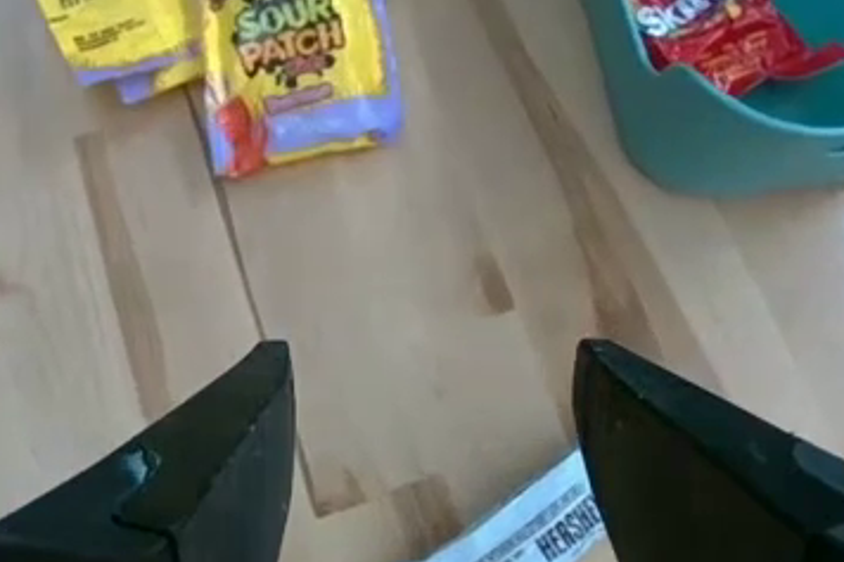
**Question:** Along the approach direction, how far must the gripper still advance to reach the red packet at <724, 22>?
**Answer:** Approximately 209 mm

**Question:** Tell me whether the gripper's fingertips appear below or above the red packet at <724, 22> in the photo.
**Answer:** Below

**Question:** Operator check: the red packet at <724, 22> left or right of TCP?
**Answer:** Right

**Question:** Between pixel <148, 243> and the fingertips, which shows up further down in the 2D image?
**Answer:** The fingertips

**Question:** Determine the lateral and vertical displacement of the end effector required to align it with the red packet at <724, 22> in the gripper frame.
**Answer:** 119 mm right, then 35 mm up

